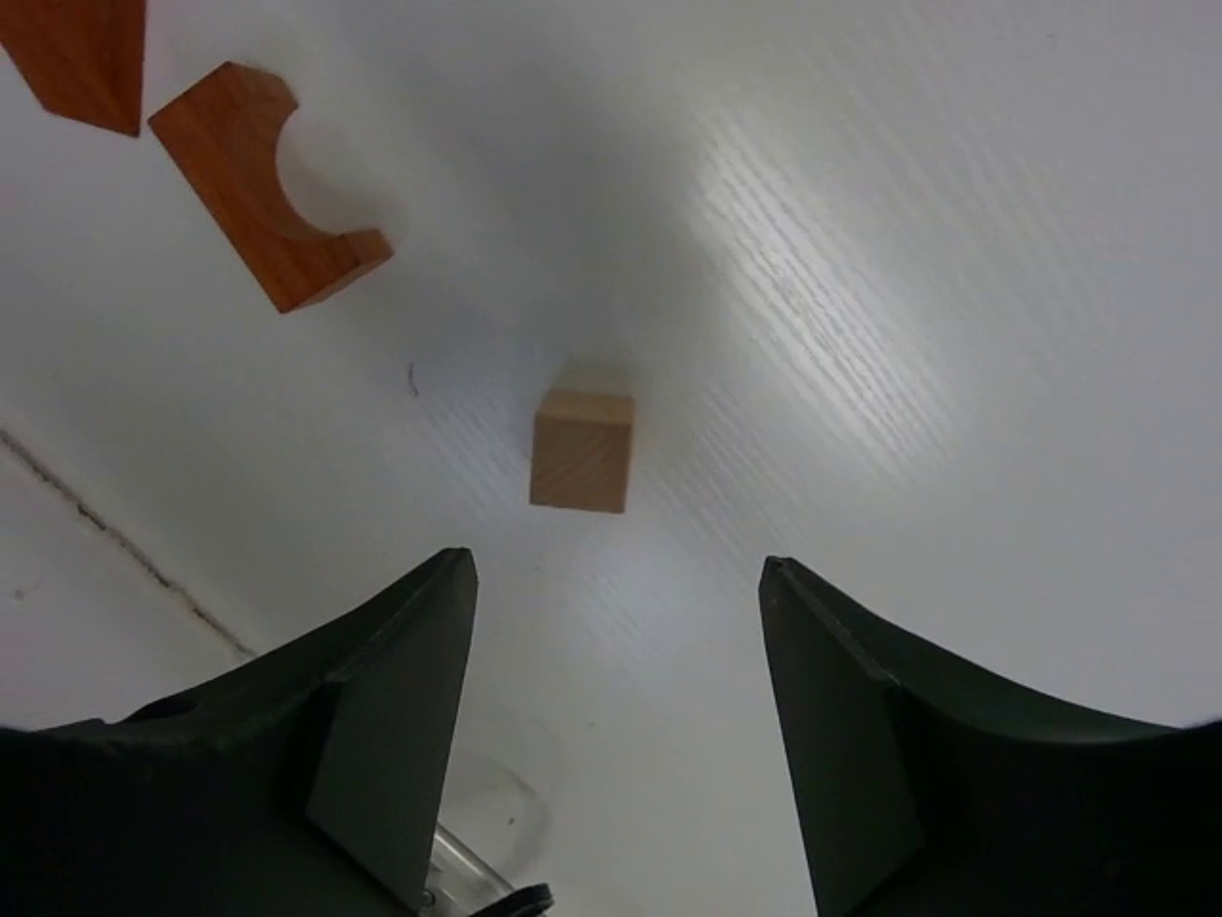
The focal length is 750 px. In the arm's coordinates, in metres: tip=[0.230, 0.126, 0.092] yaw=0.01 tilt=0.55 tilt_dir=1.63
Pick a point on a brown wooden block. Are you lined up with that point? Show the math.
Brown wooden block: at (583, 430)
Going straight down, the gripper lands at: (621, 458)
Offset right in the image ≈ -0.011 m
Offset up in the image ≈ 0.008 m
Image right, in the arm's axes = (cos(yaw), sin(yaw)) = (cos(0.01), sin(0.01)) = (1.000, 0.010)
Image up, in the arm's axes = (-sin(yaw), cos(yaw)) = (-0.010, 1.000)
Move = offset right × image right + offset up × image up = -0.011 × (1.000, 0.010) + 0.008 × (-0.010, 1.000) = (-0.011, 0.008) m
New position = tip + move = (0.230, 0.126) + (-0.011, 0.008) = (0.219, 0.134) m
Distance to move = √((-0.011)² + 0.008²) = 0.014 m
Lined up (within 0.02 m)? 0.014 < 0.02, so yes
